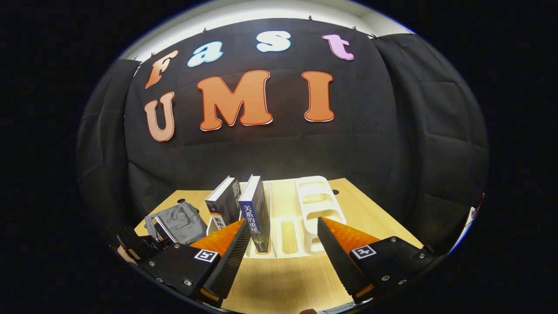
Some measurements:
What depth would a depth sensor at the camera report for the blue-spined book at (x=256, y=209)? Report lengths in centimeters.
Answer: 29.9 cm
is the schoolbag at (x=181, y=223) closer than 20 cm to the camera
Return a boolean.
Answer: False
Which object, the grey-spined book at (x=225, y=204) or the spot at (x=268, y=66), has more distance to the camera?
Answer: The spot at (x=268, y=66)
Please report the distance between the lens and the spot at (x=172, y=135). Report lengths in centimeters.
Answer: 56.3 cm
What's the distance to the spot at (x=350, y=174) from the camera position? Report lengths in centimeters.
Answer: 74.0 cm
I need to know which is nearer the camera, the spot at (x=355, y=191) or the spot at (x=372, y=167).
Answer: The spot at (x=355, y=191)
